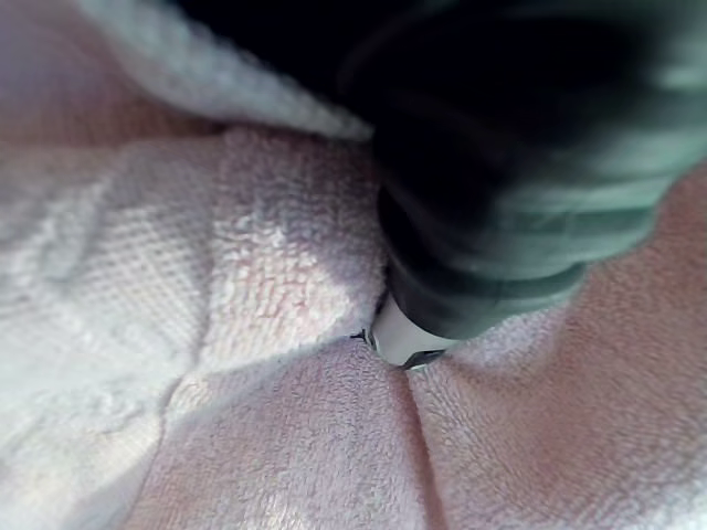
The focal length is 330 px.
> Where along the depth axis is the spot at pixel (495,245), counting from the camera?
~7.2 cm
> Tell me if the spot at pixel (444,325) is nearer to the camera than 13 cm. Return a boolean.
true
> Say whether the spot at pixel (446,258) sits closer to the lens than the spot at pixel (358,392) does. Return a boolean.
true
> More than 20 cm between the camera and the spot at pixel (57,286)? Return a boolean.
false
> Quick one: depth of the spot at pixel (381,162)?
~8.2 cm
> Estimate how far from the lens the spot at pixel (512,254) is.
~7.2 cm
